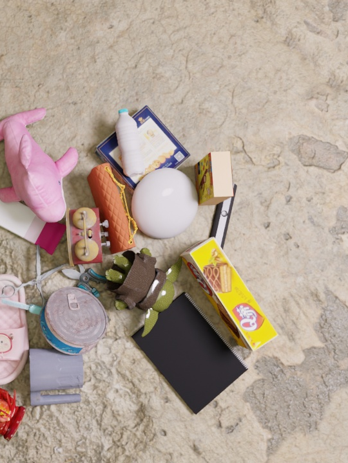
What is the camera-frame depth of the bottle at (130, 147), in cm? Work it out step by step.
Opposite edges: (122, 108), (135, 177)
Real size parallel to the image plane ~ 14.1 cm
Apparent size = sqrt((135 - 122)**2 + (177 - 108)**2) = 70 px
Focal length ~ 590 px
Distance from the camera = focal length * real size / apparent size = 590 * 14.1 / 70 = 118.8 cm
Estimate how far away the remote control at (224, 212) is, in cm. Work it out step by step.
Opposite edges: (235, 184), (221, 247)
Real size parallel to the image plane ~ 13.9 cm
Apparent size = sqrt((235 - 221)**2 + (247 - 184)**2) = 65 px
Distance from the camera = focal length * real size / apparent size = 590 * 13.9 / 65 = 126.2 cm
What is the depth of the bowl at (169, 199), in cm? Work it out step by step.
Opposite edges: (164, 168), (164, 238)
Real size parallel to the image plane ~ 14.5 cm
Apparent size = 238 - 168 = 70 px
Distance from the camera = focal length * real size / apparent size = 590 * 14.5 / 70 = 122.2 cm
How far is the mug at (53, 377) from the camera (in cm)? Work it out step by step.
Opposite edges: (49, 349), (49, 404)
Real size parallel to the image plane ~ 11.0 cm
Apparent size = 404 - 349 = 55 px
Distance from the camera = focal length * real size / apparent size = 590 * 11.0 / 55 = 118.0 cm
